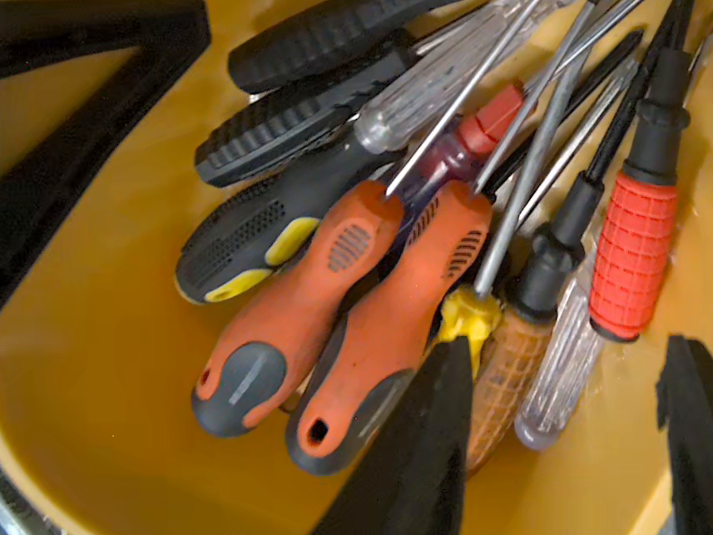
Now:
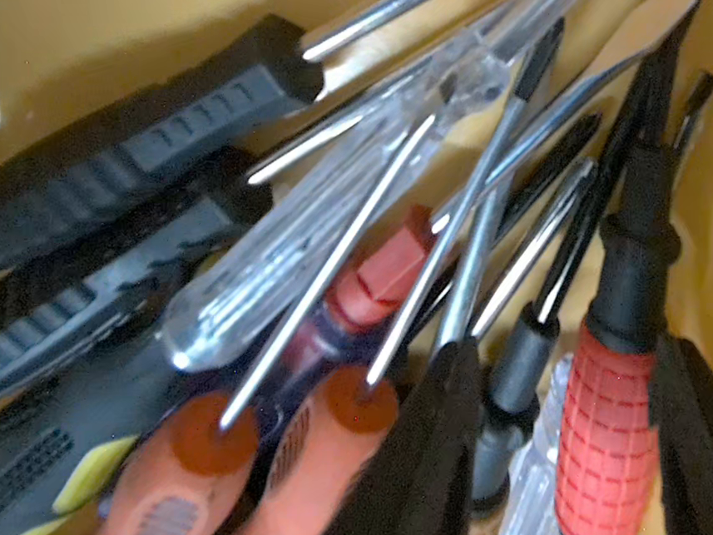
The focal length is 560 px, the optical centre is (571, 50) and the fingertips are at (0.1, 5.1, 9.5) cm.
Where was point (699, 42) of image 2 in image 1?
out of view
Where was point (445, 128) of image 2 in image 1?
[542, 16]
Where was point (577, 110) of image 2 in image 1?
[627, 18]
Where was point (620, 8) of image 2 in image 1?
out of view
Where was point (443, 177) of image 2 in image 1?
[532, 65]
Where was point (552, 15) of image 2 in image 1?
out of view
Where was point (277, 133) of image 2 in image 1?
[431, 25]
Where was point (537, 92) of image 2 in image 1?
[602, 1]
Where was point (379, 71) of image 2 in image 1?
out of view
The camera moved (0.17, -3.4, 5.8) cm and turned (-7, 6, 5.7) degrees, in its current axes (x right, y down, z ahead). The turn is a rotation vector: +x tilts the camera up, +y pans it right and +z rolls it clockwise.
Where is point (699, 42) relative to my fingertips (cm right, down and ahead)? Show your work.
In image 1: out of view, so can't triangulate
Depth ~ 10.3 cm
Right of the camera = (x - centre x) * depth / focal length = (699 - 571) * 10.3 / 560 = 2.4 cm
Down from the camera = (y - centre y) * depth / focal length = (42 - 50) * 10.3 / 560 = -0.1 cm
From the fingertips = (right, down, depth) - fingertips = (2.4, -0.1, 10.3) - (0.1, 5.1, 9.5) = (2.3, -5.2, 0.8) cm
Is that point where the fingertips would close? no
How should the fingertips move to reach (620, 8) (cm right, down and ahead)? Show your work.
In image 1: out of view, so can't triangulate
Depth ~ 10.2 cm
Right of the camera = (x - centre x) * depth / focal length = (620 - 571) * 10.2 / 560 = 0.9 cm
Down from the camera = (y - centre y) * depth / focal length = (8 - 50) * 10.2 / 560 = -0.8 cm
From the fingertips = (right, down, depth) - fingertips = (0.9, -0.8, 10.2) - (0.1, 5.1, 9.5) = (0.8, -5.9, 0.7) cm
Is that point where the fingertips would close? no
